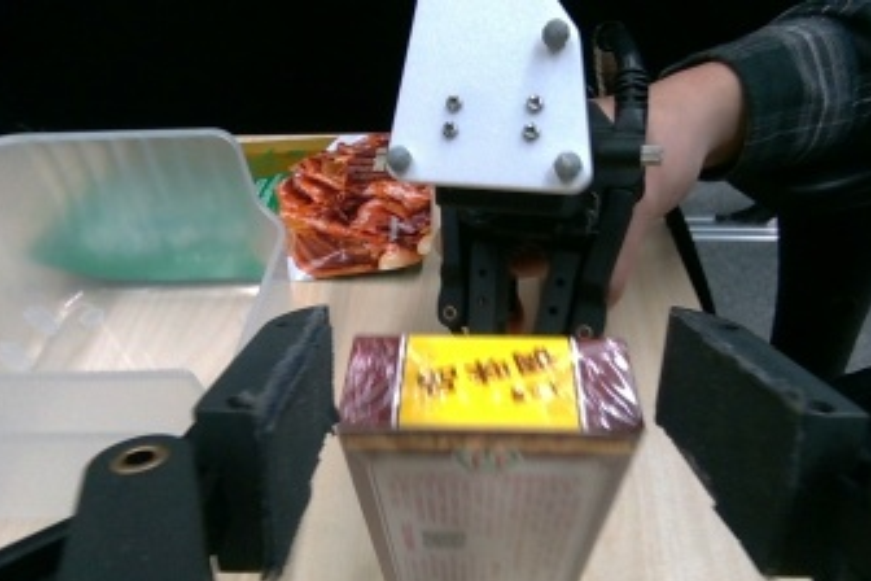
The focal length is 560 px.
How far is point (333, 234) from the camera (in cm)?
31.5
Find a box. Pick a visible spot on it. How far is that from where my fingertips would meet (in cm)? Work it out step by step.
Where the fingertips would meet: pixel (496, 348), depth ≈ 11.4 cm
Box: pixel (491, 424), depth ≈ 10.7 cm
Ahead = object depth − fingertip depth = 10.7 − 11.4 = -0.7 cm
Right of the fingertips ≈ -0.2 cm
Down from the fingertips ≈ 1.4 cm
Distance = √(ahead² + right² + down²) = √((-0.7)² + (-0.2)² + 1.4²) = 1.6 cm
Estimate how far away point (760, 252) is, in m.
1.184
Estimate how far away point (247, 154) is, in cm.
39.5
